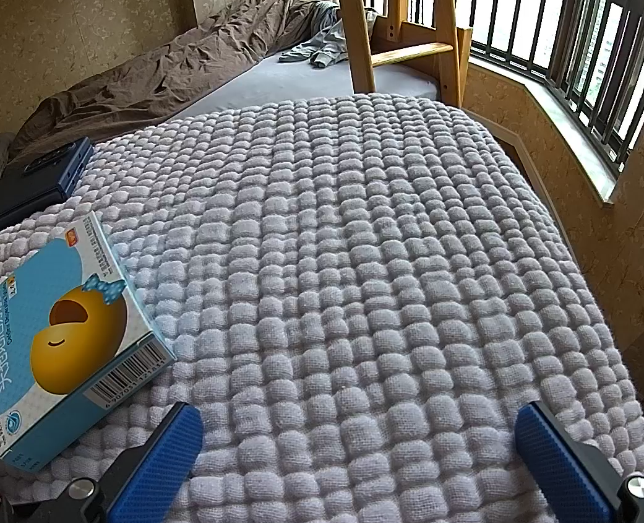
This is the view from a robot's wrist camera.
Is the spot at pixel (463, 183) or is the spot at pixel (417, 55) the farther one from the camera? The spot at pixel (417, 55)
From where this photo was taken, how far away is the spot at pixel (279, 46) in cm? 161.1 centimeters
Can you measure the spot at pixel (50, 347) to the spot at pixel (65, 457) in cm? 4.0 centimeters
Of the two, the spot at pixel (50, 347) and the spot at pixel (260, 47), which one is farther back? The spot at pixel (260, 47)
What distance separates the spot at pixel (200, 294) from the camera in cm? 14.5 centimeters
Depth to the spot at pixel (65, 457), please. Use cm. 10.2 centimeters
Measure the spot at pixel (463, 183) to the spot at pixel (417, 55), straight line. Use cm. 109.8 centimeters
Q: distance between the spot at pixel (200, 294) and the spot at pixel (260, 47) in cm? 175.9 centimeters
